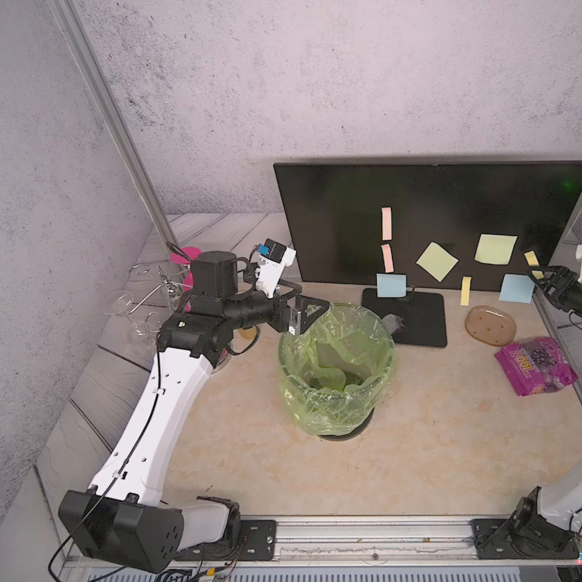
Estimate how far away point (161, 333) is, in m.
0.510
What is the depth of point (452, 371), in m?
1.010
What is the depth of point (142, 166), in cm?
95.7
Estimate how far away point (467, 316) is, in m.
1.115
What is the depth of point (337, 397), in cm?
66.6
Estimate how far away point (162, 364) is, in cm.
46.8
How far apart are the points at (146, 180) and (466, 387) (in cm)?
101.4
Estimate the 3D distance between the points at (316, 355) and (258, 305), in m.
0.289
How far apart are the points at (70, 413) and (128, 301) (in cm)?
24.7
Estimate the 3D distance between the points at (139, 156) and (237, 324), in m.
0.651
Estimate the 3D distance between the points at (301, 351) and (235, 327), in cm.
24.8
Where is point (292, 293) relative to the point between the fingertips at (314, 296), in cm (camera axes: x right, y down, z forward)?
-4.6, -0.5, 2.5
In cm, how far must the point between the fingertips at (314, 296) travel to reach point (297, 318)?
10.5
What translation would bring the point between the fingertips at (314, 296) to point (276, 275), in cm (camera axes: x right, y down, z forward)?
-5.6, -3.2, -8.7
